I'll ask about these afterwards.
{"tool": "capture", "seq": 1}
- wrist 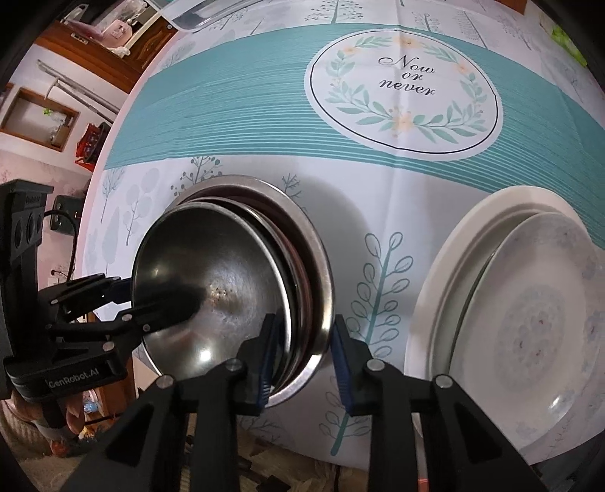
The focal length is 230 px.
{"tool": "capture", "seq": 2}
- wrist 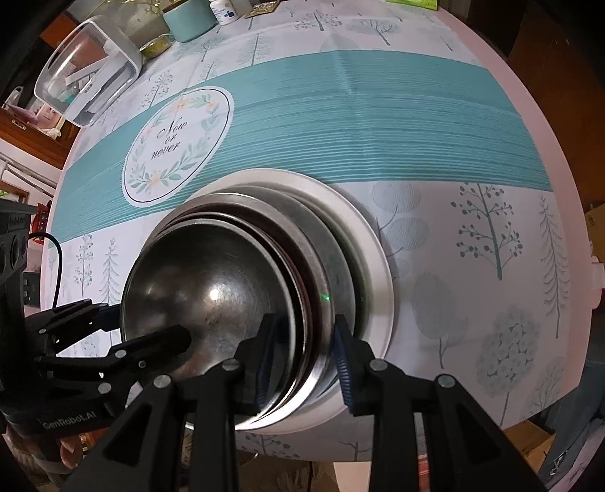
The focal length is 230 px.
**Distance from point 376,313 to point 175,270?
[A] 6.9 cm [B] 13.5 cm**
[B] 13.5 cm

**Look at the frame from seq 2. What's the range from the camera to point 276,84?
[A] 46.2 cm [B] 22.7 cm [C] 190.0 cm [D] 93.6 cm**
[B] 22.7 cm

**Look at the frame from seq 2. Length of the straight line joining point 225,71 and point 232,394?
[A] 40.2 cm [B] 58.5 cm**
[A] 40.2 cm

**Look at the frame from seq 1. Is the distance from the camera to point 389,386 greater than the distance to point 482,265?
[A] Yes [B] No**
[B] No

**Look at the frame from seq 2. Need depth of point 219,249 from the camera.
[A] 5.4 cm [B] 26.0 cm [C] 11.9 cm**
[C] 11.9 cm

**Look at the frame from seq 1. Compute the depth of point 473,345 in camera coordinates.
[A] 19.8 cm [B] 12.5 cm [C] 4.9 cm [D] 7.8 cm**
[B] 12.5 cm

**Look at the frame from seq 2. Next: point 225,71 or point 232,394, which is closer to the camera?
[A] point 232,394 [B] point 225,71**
[A] point 232,394

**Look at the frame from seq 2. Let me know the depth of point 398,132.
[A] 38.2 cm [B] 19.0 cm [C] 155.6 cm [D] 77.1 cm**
[B] 19.0 cm

